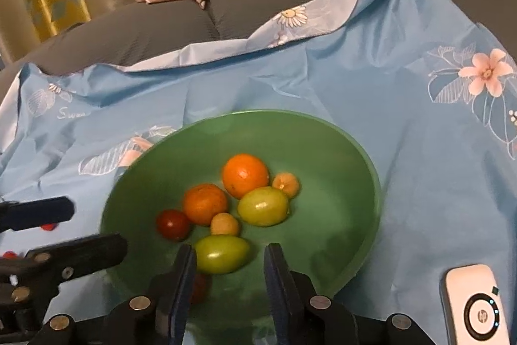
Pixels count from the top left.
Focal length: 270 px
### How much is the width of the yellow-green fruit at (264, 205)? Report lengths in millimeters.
46 millimeters wide.

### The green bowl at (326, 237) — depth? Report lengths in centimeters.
I'd say 22 centimeters.

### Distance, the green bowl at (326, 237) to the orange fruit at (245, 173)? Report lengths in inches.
I'd say 4 inches.

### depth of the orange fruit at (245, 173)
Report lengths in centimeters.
Around 26 centimeters.

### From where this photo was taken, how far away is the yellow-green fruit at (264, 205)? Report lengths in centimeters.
It's 24 centimeters away.

